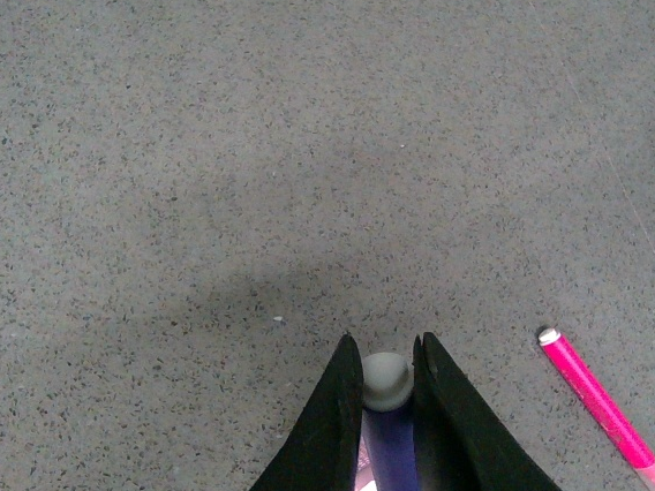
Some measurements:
Query: Distance of point [242, 318] from the lens?
A) 14.6 cm
B) 27.3 cm
Result: B
Query: Give the depth of point [117, 135] relative to the camera.
A) 51.8 cm
B) 30.4 cm
Result: B
Query: Find the distance between point [102, 98] and the camera.
A) 64.8 cm
B) 45.0 cm
C) 93.3 cm
D) 31.2 cm
Result: D
Query: Depth reading at point [145, 211]?
A) 53.6 cm
B) 28.8 cm
C) 15.5 cm
D) 99.6 cm
Result: B
Query: What's the camera depth reading for point [179, 335]?
A) 26.6 cm
B) 42.5 cm
Result: A
Query: Roughly how far is point [162, 21] from point [179, 335] in the actual scene?
A) 14.0 cm
B) 38.2 cm
C) 23.1 cm
D) 8.5 cm
Result: C
Query: Work out how far point [514, 444] is from the camera's viewpoint.
A) 3.9 cm
B) 6.8 cm
Result: B
